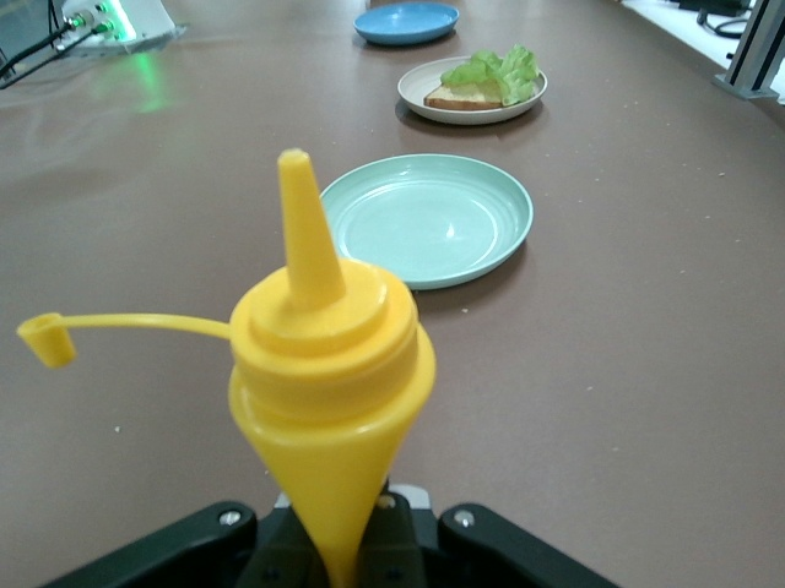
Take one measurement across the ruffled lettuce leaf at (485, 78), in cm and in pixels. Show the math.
Physical span ≈ 12.0 cm
Endpoints: (448, 85), (538, 70)
Span in pixels = √((538 - 448)² + (85 - 70)²) = 91 px
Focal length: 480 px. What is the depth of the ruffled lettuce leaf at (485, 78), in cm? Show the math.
Depth = focal length × physical span / span in pixels = 480 × 12.0 / 91 = 63.3 cm
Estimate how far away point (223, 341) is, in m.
0.362
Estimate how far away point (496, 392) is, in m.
0.312
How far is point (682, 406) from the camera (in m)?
0.294
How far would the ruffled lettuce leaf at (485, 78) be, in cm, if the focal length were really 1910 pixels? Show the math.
Depth = focal length × physical span / span in pixels = 1910 × 12.0 / 91 = 251.9 cm
